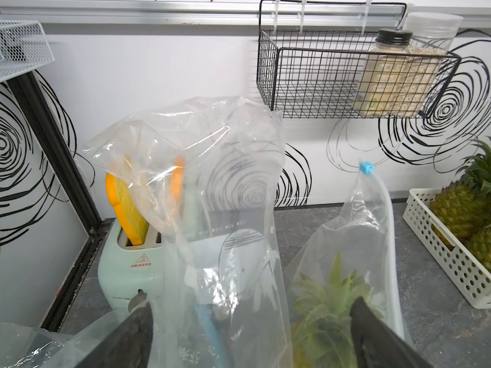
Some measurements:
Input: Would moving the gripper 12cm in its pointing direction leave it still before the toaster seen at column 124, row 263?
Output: Yes.
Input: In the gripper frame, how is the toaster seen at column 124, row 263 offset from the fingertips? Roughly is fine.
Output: 16cm left, 13cm down and 16cm forward.
